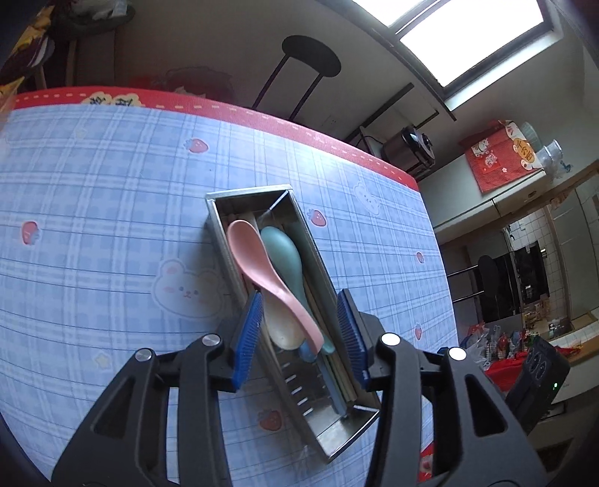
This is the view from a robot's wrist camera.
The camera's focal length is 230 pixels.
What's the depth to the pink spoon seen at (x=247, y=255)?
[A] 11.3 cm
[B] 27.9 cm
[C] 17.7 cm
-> [C]
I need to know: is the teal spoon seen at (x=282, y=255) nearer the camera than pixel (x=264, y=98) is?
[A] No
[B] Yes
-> [B]
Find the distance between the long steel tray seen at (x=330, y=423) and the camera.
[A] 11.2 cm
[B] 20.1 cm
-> [B]
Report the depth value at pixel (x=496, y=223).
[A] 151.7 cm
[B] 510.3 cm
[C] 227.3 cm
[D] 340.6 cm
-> [A]
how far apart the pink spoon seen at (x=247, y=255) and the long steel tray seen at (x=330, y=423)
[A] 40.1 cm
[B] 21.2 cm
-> [B]
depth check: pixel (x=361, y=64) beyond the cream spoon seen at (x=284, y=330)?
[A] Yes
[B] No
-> [A]
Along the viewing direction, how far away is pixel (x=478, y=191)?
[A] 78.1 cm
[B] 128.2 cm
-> [B]
